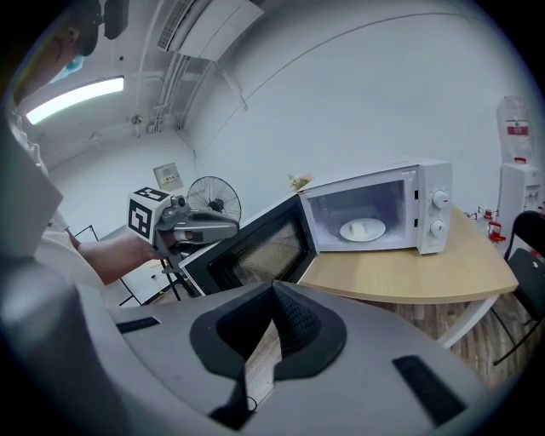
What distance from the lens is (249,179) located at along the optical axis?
1787 millimetres

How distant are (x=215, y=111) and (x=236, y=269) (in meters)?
2.388

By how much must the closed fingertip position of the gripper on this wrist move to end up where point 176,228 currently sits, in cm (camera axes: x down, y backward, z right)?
(-3.7, -6.7, -14.6)

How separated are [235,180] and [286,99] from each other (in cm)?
135.4

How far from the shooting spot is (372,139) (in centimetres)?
77.3

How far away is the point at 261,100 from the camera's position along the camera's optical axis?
1.145 meters

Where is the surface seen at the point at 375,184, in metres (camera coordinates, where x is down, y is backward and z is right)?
(-0.086, -0.269, 0.256)

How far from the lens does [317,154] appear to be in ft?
3.640

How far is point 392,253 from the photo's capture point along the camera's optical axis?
30.1 cm

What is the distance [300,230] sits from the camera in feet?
1.310

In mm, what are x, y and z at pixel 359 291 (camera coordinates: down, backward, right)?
(182, -260, 213)

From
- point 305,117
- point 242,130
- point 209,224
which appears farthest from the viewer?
point 242,130

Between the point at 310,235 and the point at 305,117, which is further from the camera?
the point at 305,117

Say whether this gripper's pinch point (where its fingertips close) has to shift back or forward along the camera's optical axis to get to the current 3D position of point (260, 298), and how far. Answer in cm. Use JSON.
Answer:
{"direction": "back", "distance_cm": 2.0}

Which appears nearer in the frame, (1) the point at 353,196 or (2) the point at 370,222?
(2) the point at 370,222

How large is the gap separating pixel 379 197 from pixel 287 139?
1.092 meters

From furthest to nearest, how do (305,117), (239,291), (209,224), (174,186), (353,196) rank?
(174,186), (305,117), (353,196), (209,224), (239,291)

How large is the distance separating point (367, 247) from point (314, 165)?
103.1 cm

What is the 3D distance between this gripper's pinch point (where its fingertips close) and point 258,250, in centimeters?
18.2

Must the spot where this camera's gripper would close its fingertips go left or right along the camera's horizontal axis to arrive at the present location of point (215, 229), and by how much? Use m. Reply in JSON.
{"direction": "left", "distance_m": 0.087}

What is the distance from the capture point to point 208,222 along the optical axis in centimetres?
19.8

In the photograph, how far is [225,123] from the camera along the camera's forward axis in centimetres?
158.6

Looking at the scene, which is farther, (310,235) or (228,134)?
(228,134)

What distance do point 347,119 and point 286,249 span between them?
3.773 feet

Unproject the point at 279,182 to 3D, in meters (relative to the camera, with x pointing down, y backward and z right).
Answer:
(-0.431, -1.505, 0.067)

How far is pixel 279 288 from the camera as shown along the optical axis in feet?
0.304

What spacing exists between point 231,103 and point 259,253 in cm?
206.6
